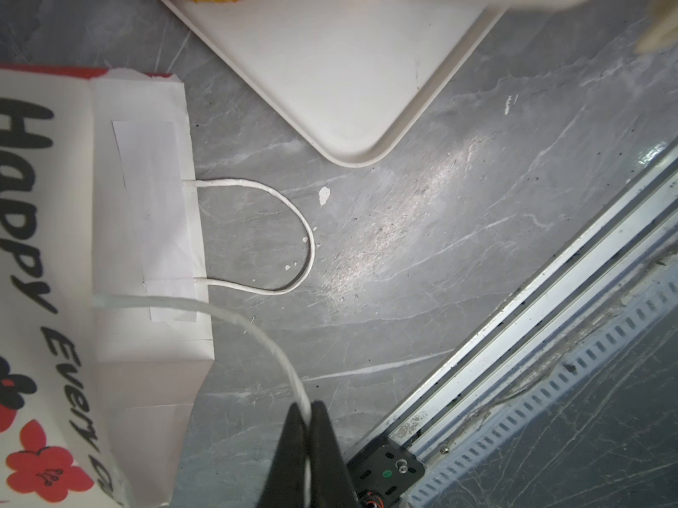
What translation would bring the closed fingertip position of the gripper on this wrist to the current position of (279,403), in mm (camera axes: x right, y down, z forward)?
(-51, 90, 188)

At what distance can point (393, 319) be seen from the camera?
0.270m

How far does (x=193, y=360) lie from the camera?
0.246m

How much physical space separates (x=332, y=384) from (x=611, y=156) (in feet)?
0.977

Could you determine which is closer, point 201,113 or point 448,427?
point 201,113

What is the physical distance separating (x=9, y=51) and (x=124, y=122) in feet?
0.246

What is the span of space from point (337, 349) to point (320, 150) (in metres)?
0.170

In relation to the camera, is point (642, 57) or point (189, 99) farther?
point (642, 57)

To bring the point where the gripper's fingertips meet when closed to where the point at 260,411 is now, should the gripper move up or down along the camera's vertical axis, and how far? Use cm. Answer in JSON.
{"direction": "down", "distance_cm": 9.8}

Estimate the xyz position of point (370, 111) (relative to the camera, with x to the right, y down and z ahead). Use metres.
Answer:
(0.021, -0.095, 0.207)

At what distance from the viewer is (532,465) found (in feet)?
1.167

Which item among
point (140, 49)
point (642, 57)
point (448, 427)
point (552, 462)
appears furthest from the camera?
point (552, 462)

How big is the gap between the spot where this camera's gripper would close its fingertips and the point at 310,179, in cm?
16.4

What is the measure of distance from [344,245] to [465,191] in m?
0.105

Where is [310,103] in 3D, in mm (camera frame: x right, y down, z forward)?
(-21, -98, 198)

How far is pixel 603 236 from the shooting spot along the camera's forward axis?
27.6 centimetres

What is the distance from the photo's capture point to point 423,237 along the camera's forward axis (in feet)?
0.816

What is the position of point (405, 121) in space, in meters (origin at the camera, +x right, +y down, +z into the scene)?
(0.045, -0.087, 0.207)

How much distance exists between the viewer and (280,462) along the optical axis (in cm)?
6.9

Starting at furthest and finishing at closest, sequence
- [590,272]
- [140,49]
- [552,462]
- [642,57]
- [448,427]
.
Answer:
[552,462], [448,427], [590,272], [642,57], [140,49]

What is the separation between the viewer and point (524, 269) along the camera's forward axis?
10.82 inches

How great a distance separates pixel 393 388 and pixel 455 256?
14.0cm

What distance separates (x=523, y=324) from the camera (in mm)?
293

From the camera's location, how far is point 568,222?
266mm

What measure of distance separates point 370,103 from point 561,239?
204 millimetres

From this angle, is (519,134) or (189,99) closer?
(189,99)

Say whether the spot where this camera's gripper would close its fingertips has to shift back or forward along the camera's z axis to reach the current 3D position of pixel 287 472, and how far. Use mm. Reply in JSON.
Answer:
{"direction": "back", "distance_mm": 27}
